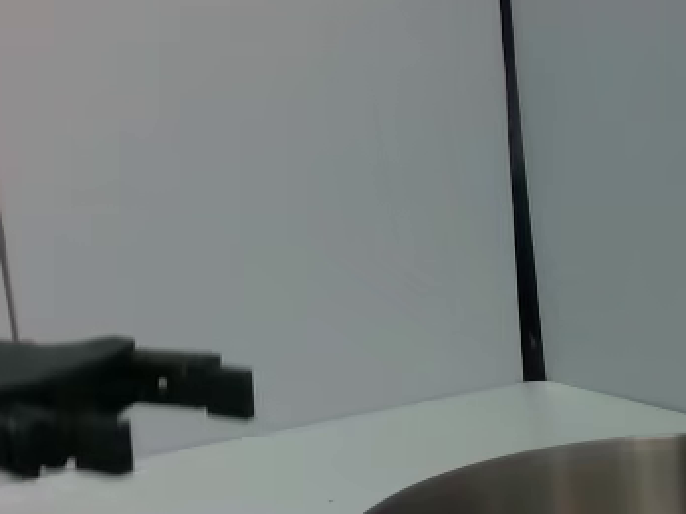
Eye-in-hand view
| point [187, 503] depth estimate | 77.1 centimetres. |
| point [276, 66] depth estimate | 91.9 centimetres. |
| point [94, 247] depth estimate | 87.8 centimetres. |
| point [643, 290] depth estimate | 89.9 centimetres. |
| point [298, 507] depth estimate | 73.5 centimetres. |
